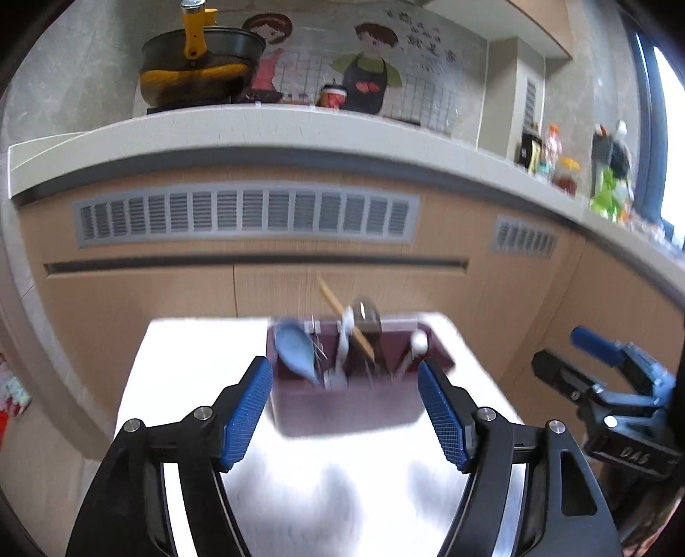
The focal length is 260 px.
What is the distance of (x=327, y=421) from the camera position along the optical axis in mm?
236

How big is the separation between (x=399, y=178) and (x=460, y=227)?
15.8 centimetres

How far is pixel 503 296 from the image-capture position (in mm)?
581

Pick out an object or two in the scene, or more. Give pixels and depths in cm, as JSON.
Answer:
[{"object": "wood-fronted cabinet run", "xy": [351, 283], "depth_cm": 45.1}, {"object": "blue spoon", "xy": [296, 354], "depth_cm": 24.3}]

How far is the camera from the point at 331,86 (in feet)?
2.132

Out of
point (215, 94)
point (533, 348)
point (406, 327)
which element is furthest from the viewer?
point (533, 348)

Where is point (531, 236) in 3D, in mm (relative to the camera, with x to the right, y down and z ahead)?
(454, -128, 506)

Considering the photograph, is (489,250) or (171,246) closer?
(171,246)

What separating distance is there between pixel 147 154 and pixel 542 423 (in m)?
1.218

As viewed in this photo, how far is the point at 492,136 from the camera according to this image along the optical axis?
823 mm

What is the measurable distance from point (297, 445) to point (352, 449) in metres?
0.062

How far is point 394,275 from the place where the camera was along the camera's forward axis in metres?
0.465

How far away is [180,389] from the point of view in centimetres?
27.9

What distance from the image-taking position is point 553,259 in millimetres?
575

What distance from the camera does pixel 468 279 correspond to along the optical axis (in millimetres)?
515

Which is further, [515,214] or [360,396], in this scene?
[515,214]

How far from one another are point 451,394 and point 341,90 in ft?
2.892

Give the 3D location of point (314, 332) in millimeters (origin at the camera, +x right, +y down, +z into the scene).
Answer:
(-31, 44, 270)
